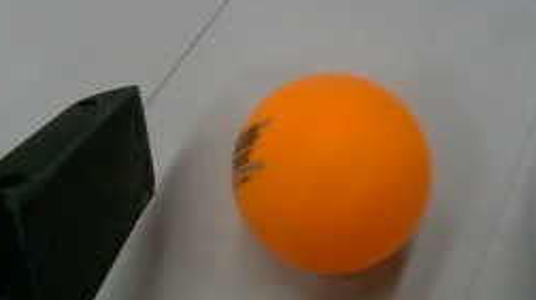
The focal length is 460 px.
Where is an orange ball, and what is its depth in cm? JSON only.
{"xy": [330, 164], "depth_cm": 7.8}
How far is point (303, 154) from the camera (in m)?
0.078
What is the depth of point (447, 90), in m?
0.130
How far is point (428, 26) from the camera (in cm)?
13.6
